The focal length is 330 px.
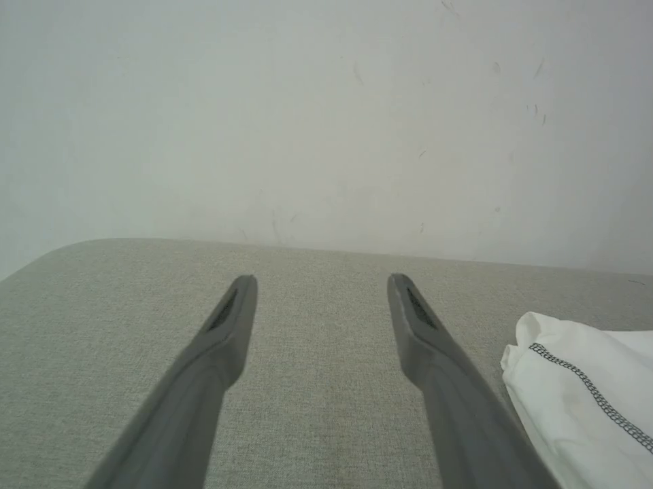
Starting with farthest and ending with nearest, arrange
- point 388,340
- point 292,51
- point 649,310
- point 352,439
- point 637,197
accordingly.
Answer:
1. point 637,197
2. point 292,51
3. point 649,310
4. point 388,340
5. point 352,439

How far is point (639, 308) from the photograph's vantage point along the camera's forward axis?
35.4 centimetres

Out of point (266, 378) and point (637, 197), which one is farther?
point (637, 197)

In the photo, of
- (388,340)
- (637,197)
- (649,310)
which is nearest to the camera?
(388,340)

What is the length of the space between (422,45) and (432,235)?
12.21 inches

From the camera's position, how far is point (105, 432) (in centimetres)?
20.9

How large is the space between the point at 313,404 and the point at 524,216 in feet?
1.756

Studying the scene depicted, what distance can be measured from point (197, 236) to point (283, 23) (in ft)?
1.244

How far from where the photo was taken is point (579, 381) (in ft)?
0.703

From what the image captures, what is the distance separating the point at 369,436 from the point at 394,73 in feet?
1.533

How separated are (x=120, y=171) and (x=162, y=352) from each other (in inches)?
16.64

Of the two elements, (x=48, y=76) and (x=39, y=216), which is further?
(x=39, y=216)

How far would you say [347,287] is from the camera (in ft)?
1.184

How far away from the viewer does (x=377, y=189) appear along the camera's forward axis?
570 millimetres

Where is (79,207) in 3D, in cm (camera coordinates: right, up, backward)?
(-44.2, 6.6, -59.8)

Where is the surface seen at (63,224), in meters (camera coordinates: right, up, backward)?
(-0.485, 0.037, -0.616)

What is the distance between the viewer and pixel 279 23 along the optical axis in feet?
1.494

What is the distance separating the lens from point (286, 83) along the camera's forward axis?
0.493 m

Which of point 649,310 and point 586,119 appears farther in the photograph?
point 586,119

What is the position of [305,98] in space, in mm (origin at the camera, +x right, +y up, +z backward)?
(-32, 221, -503)

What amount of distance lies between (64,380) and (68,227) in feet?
1.611

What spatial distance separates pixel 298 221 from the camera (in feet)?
1.976

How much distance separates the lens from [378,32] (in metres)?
0.458
